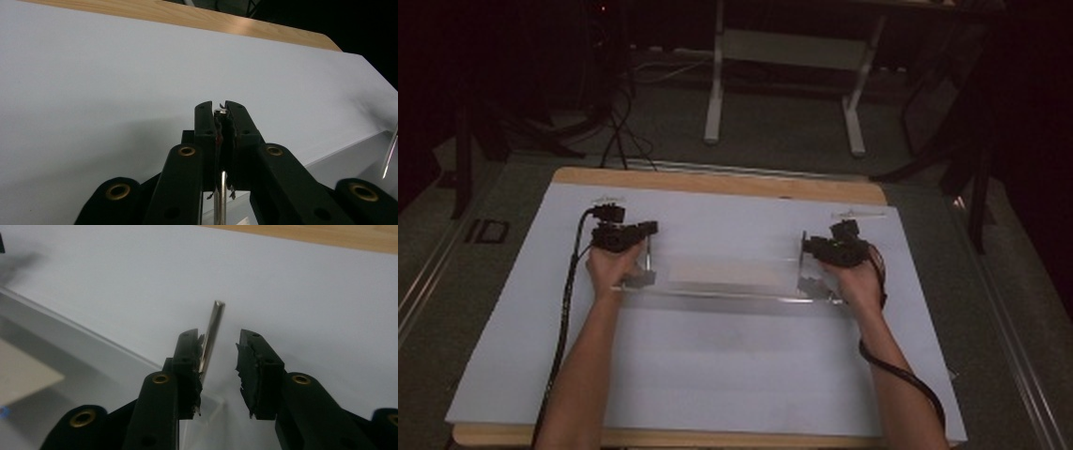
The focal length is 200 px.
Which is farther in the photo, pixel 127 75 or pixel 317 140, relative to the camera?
pixel 317 140

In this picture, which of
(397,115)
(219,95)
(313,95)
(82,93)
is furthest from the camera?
(397,115)

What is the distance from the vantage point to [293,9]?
3.667 ft

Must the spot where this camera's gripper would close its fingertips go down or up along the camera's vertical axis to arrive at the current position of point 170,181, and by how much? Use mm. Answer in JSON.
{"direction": "down", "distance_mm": 18}

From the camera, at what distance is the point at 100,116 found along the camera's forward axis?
12.4 cm

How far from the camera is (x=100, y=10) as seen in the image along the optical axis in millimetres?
205

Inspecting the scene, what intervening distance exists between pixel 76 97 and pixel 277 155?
0.119 m

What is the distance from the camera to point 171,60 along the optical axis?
181mm

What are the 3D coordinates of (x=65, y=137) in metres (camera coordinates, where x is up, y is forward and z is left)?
(-0.013, 0.109, 0.072)

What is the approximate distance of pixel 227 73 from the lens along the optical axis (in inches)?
8.11

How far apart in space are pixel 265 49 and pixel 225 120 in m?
0.217

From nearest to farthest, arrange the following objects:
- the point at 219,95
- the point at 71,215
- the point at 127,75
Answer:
the point at 71,215 → the point at 127,75 → the point at 219,95

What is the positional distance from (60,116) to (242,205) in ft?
0.378

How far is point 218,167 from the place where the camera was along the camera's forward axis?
8.3 cm

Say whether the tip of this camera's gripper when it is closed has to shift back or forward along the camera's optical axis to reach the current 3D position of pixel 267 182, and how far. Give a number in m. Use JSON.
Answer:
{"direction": "back", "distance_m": 0.050}

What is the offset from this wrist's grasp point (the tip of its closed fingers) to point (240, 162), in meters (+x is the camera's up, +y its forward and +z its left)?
(-0.017, -0.033, -0.006)

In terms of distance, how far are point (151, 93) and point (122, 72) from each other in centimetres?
2.6

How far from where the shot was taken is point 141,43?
177 mm

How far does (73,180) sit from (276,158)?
0.311 ft

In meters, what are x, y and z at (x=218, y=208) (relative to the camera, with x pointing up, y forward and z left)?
(-0.039, 0.083, -0.008)

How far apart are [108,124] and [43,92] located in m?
0.041

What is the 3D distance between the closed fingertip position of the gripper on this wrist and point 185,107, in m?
0.050

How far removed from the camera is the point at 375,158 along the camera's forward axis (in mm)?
237

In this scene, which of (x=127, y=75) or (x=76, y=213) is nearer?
(x=76, y=213)

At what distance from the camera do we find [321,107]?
25.1 centimetres

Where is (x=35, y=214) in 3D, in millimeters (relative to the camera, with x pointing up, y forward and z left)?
(-44, 87, 70)

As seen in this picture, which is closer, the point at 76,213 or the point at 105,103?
the point at 76,213
